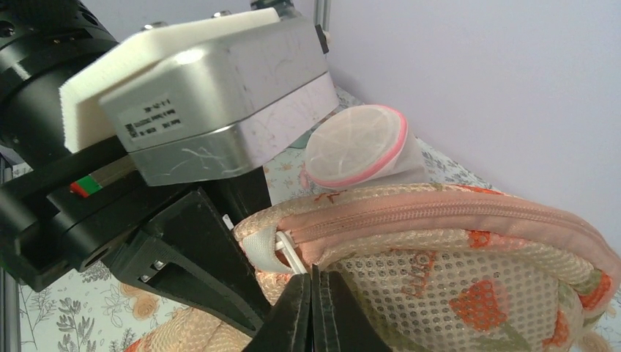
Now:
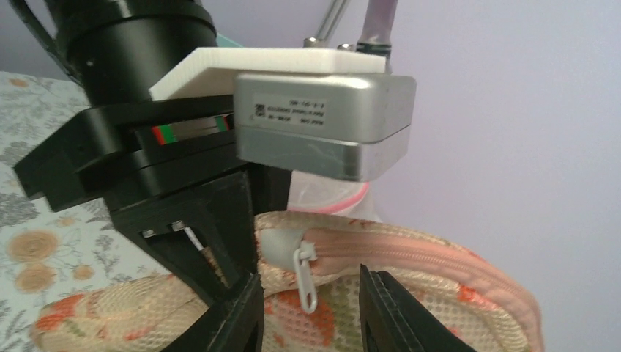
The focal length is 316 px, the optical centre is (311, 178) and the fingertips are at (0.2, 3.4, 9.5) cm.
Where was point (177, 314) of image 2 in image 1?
[216, 338]
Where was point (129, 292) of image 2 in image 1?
[171, 329]
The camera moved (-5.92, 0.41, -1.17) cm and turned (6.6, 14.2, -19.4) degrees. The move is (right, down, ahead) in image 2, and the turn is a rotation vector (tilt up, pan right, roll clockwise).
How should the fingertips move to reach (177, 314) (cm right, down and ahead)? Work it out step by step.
Same point in image 1: (216, 338)
Lens distortion: small
With the camera's turn undone = (216, 338) rotated by (-6.6, -14.2, 19.4) degrees = (44, 348)
Disparity in x = 44 - 177 = -133 px
Pixels from centre = 44 - 311 = -267 px
Depth = (focal length * move right - pixels from centre * move ahead) / disparity = (316 * (-5.92) - (-267) * (-1.17)) / (-133) = (-1870.72 - 312.39) / (-133) = -2183.11 / (-133) = 16.4 cm
Right of the camera: about -7.1 cm
Down from the camera: about 7.1 cm
From the fingertips = (right, down, depth) - fingertips = (-7.1, 7.1, 16.4) - (0.2, 3.4, 9.5) = (-7.3, 3.7, 6.9) cm
Is that point where the fingertips would close? no
